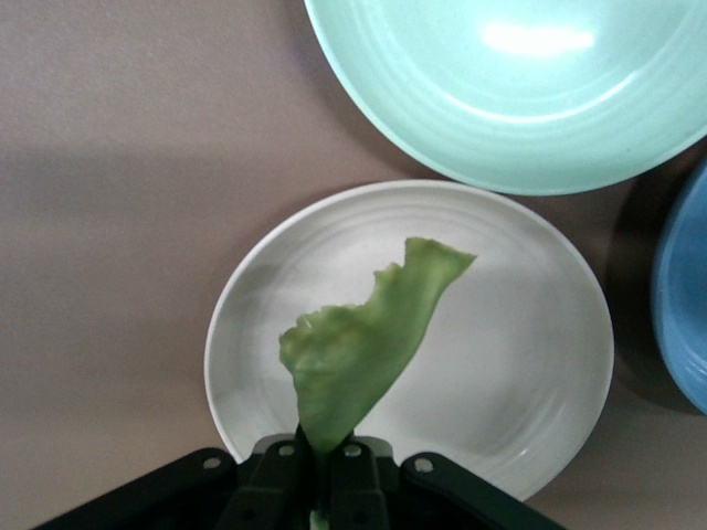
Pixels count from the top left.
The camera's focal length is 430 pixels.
**What distance is the beige plate located at (530, 387) from the camera at?**
From where the picture was taken, the beige plate located at (530, 387) is about 22.5 centimeters away.

**Check whether the distance from the camera to the lettuce located at (359, 348) is below 20 centimeters. Answer yes or no.**
yes

**Quick one: point (457, 113) nearer the lens than point (610, 430)? Answer yes or no.**
yes

**depth of point (679, 168)**
From the lens, point (679, 168) is about 20.1 centimeters away.

**How far is point (169, 311) located from the beige plate located at (530, 387)?**
The actual distance between point (169, 311) and the beige plate located at (530, 387) is close to 19.4 centimeters.

